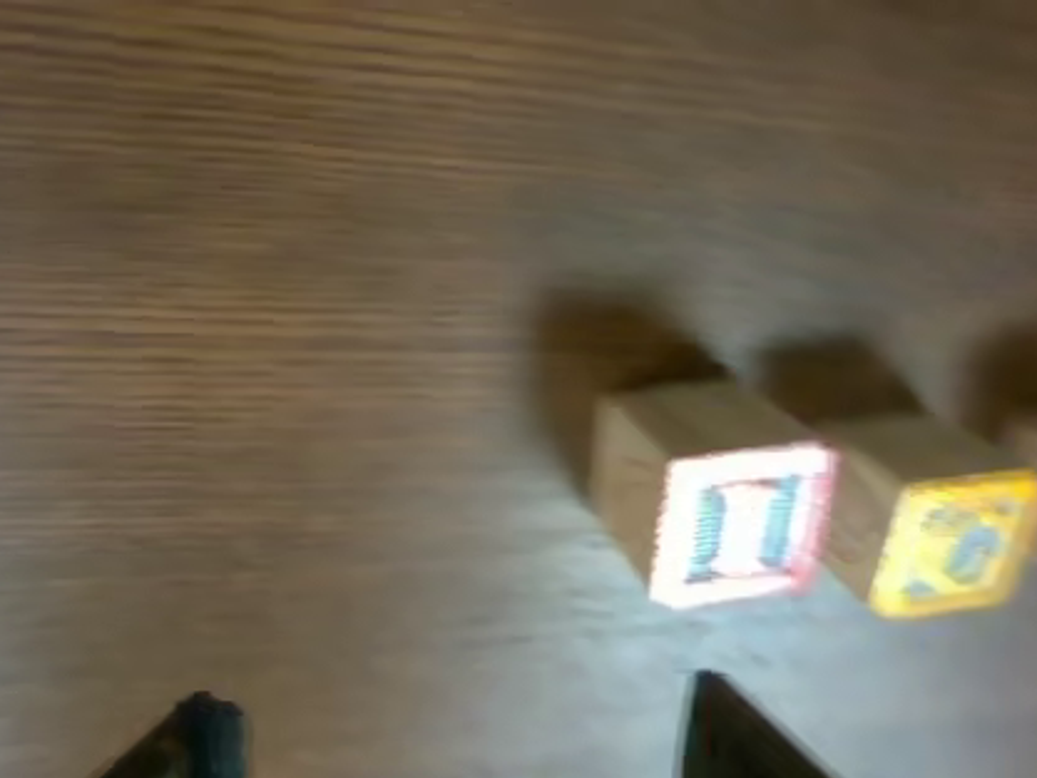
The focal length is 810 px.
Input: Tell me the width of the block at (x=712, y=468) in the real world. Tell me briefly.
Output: Just about 1.8 inches.
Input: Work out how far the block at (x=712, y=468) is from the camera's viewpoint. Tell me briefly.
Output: Estimated at 5.4 inches.
